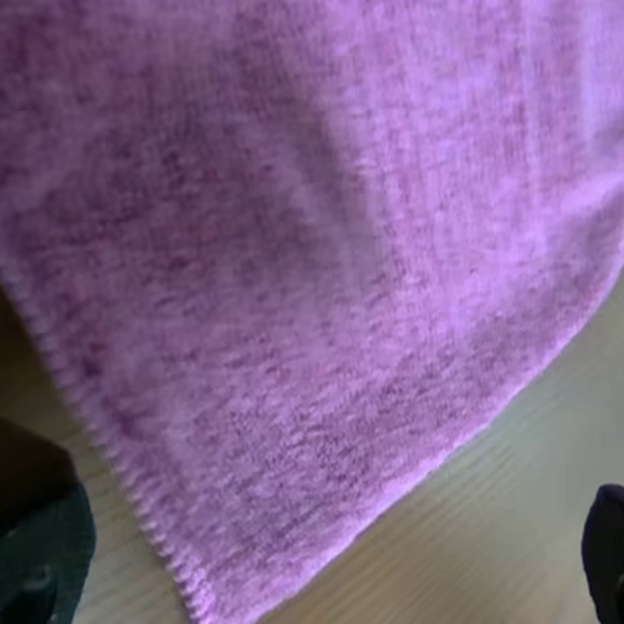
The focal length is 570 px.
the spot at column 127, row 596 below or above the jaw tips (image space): below
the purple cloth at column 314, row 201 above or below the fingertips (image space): above
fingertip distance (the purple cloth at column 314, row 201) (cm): 6
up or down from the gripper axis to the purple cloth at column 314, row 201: up
